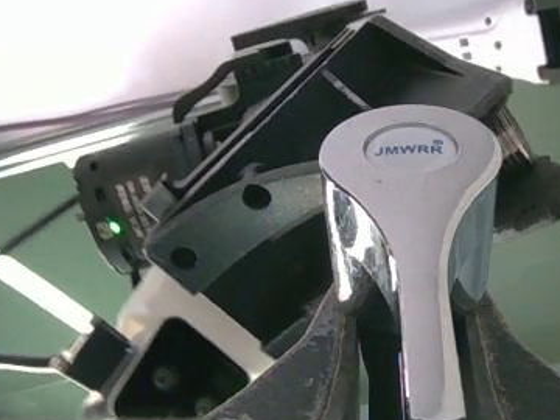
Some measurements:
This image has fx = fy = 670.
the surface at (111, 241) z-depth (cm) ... 29.4
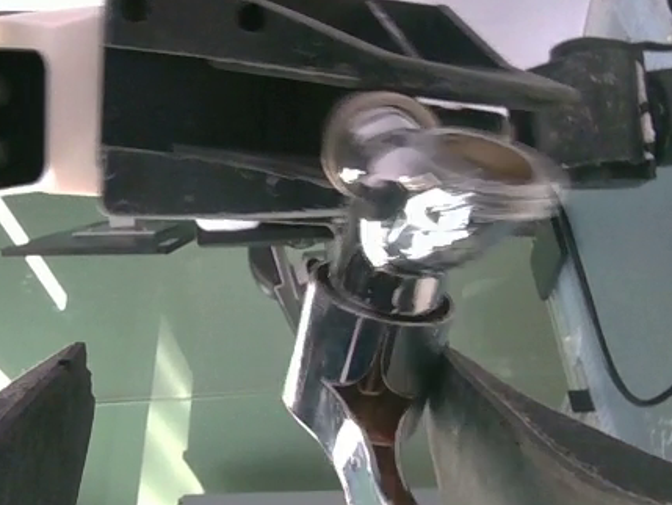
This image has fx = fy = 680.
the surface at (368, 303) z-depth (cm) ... 12.9
